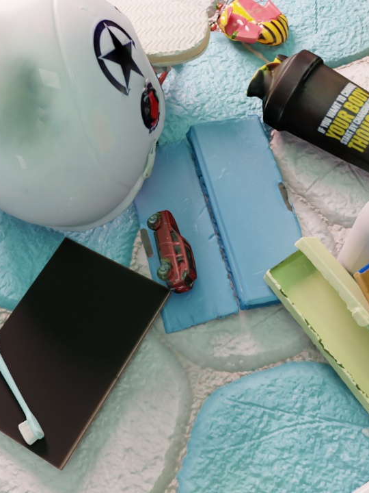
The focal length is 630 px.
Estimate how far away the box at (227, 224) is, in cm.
69.7
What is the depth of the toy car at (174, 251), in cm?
66.0
